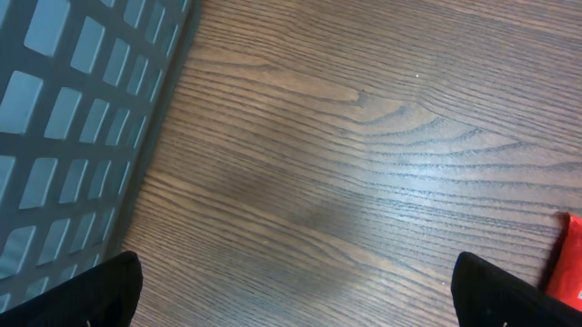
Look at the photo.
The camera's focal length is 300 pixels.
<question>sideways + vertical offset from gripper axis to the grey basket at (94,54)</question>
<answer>To center the grey basket at (94,54) on the tool axis, the gripper moves 9.9 centimeters left and 5.7 centimeters up.</answer>
